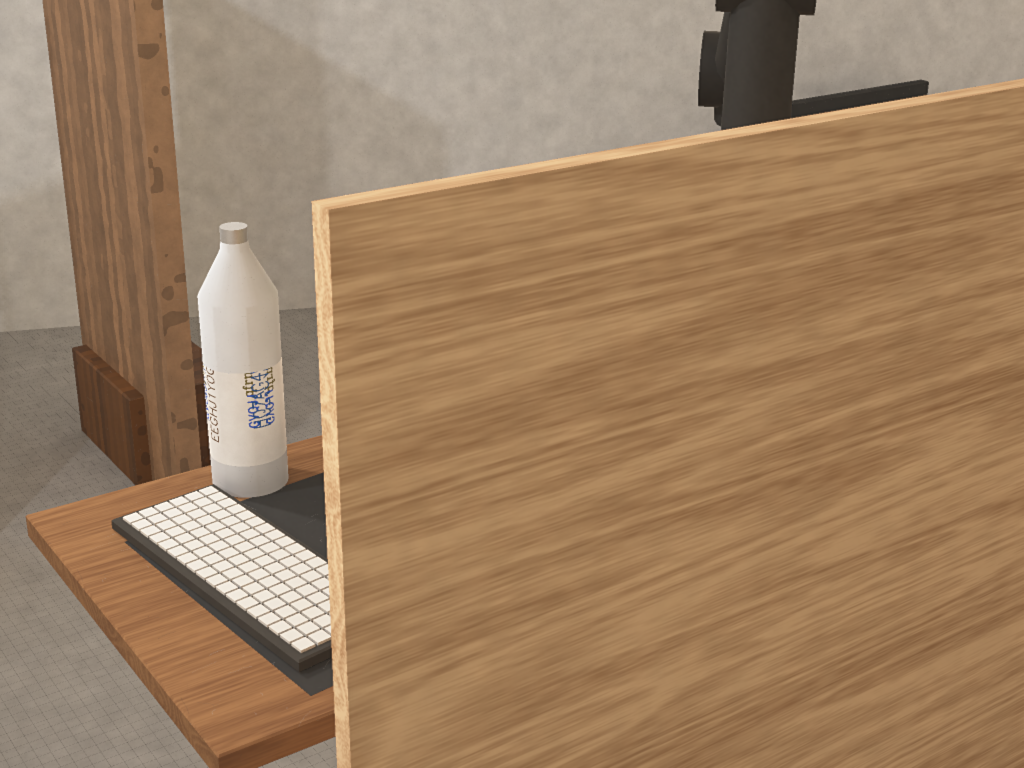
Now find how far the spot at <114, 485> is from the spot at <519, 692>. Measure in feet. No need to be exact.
9 ft

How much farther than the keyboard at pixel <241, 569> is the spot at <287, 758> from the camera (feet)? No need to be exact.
4 ft

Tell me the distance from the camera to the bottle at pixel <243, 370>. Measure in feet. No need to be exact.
5 ft

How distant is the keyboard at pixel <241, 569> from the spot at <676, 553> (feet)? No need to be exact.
2 ft

